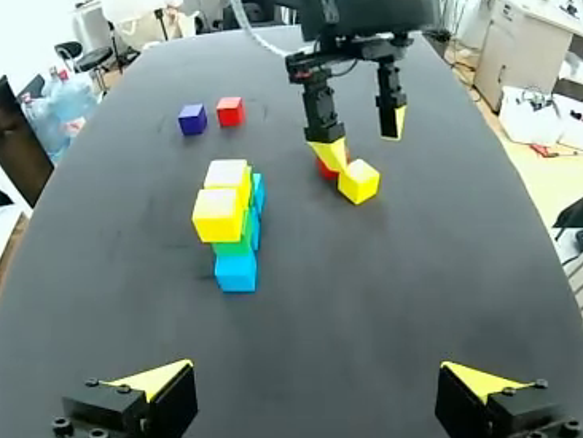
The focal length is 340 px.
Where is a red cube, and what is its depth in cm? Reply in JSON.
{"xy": [230, 110], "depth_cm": 42.0}
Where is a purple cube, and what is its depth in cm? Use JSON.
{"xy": [191, 117], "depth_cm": 41.1}
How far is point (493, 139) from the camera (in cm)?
43.0
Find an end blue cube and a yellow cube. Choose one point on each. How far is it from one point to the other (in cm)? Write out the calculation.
End blue cube: pixel (233, 269), depth ≈ 27.6 cm
Yellow cube: pixel (357, 182), depth ≈ 33.3 cm
Gap across the image ≈ 14.0 cm
Depth gap = 33.3 − 27.6 = 5.7 cm
Total distance = √(gap across the image² + depth gap²) = √(14.0² + 5.7²) = 15.1 cm
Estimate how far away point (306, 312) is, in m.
0.286
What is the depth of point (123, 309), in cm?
28.4
